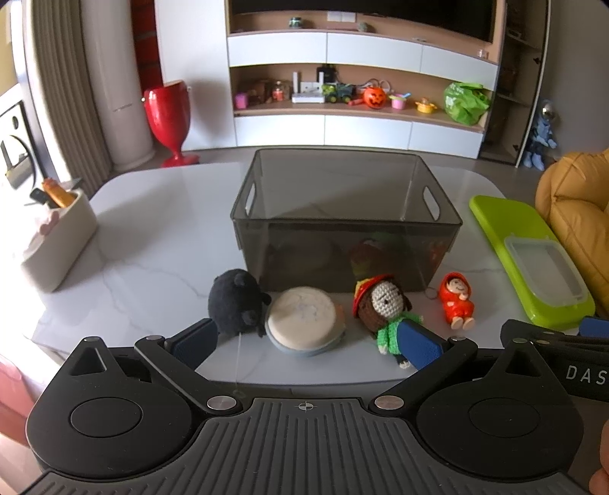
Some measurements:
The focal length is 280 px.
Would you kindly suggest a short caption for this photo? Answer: Gripper facing toys and a bin
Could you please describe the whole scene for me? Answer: A black gripper reaches toward a white table holding a smoky see-through bin, with a dark plush toy, a round pale container and some dolls in front of it. A red goblet-shaped object and a bright green tray-like item are off to the sides. Behind the table, a white and wood-toned unit holds small colourful items and a green bag.
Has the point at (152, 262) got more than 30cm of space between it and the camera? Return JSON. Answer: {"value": true}
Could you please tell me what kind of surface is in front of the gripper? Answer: A white, marble-look tabletop
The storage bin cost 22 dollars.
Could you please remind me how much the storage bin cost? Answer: The storage bin cost 22 dollars.
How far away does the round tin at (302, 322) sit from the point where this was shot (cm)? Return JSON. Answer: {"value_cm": 36.3}
